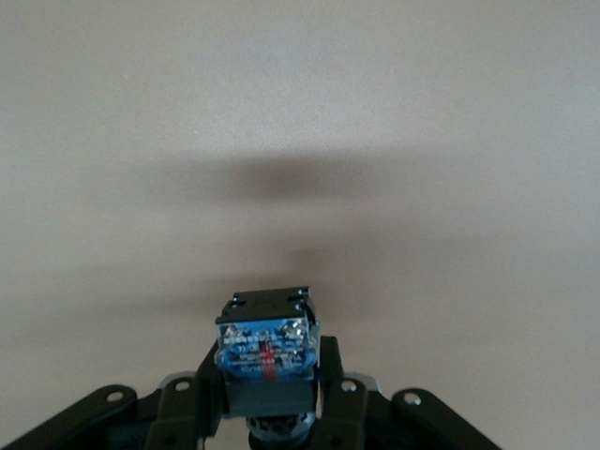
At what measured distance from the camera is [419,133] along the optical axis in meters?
0.242

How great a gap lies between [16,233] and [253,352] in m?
0.217

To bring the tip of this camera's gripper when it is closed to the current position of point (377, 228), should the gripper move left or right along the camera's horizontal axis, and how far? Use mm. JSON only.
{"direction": "right", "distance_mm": 63}

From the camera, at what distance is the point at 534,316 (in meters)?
0.274

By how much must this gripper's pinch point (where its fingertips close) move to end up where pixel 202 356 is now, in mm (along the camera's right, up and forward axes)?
(-64, -38, 106)

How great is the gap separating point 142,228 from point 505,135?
0.255 metres

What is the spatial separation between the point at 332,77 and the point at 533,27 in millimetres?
133

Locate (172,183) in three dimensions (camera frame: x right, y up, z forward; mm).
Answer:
(-87, 29, 242)

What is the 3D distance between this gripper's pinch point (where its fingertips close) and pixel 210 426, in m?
0.047

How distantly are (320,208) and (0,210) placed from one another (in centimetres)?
21.5

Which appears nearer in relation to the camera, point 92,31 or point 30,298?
point 92,31

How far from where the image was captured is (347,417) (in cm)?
9.8

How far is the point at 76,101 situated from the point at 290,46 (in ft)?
0.461

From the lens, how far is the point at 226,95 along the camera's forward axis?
232mm

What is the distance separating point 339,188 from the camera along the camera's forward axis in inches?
9.74

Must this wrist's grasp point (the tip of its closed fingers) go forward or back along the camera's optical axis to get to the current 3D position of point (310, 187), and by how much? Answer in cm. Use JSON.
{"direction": "forward", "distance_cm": 8.2}

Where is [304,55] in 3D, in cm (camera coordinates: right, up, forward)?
(0.1, 10.8, 22.9)

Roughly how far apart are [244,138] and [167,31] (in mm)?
79

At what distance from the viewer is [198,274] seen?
256mm

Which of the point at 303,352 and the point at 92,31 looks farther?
the point at 92,31

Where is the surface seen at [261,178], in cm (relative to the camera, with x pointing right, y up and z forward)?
(-2.8, 3.2, 24.4)

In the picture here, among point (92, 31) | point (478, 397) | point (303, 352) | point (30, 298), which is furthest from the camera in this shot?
point (478, 397)

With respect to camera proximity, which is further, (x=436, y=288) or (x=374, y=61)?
(x=436, y=288)

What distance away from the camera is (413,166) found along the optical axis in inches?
9.69

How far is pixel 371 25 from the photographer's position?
227 millimetres

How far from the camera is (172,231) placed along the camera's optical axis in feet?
0.817

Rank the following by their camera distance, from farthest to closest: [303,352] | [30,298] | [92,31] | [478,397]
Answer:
1. [478,397]
2. [30,298]
3. [92,31]
4. [303,352]
